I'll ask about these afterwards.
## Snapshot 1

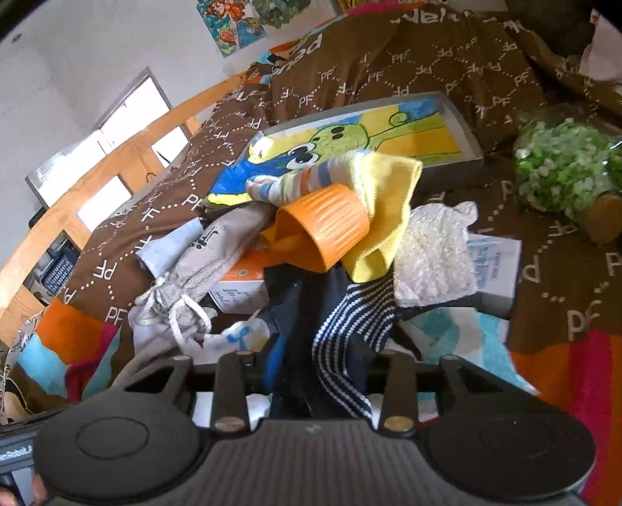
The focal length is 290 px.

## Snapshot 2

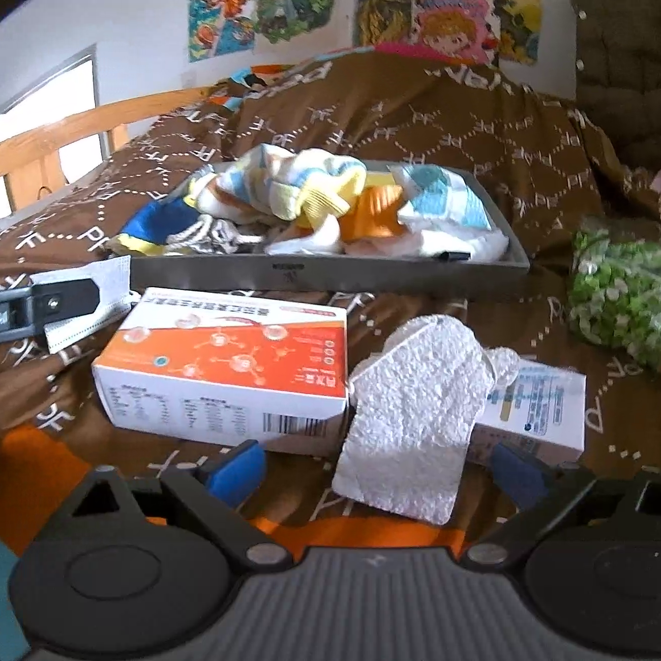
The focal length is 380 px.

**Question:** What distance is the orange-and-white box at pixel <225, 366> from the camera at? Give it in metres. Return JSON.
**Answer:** {"estimate_m": 0.161}

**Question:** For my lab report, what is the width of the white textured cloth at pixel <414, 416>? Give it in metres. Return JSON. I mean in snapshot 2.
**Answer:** {"estimate_m": 0.060}

